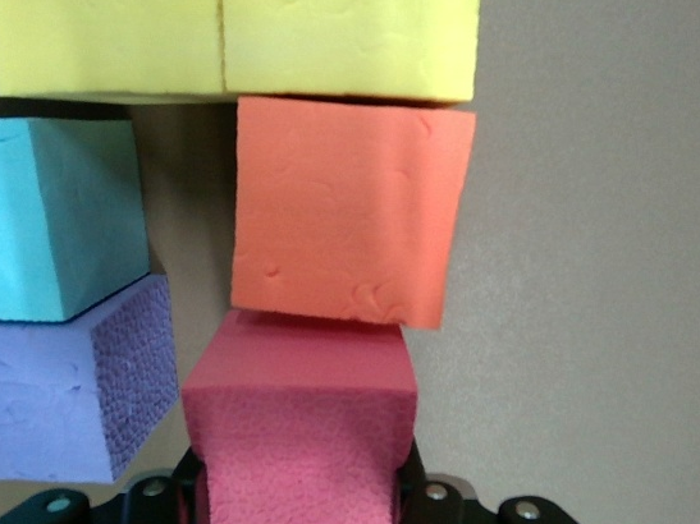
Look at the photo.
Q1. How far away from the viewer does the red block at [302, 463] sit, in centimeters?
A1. About 12.4 centimeters.

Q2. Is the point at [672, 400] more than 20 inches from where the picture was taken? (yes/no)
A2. No.

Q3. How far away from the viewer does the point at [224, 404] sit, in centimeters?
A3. About 12.0 centimeters.

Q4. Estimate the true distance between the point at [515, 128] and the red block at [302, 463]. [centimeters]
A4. About 13.3 centimeters.

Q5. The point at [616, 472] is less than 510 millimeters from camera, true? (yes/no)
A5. Yes.

